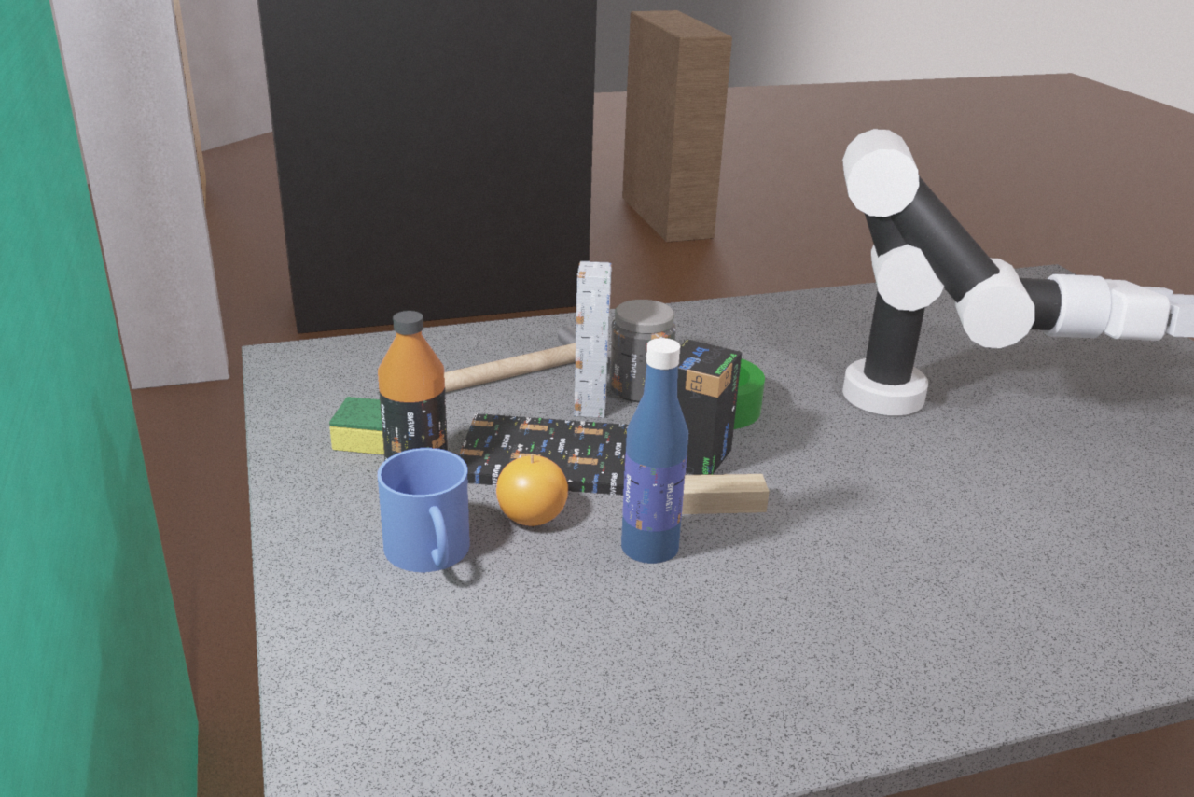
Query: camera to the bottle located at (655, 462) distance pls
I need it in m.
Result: 1.02 m
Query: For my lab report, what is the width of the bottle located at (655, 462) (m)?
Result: 0.06 m
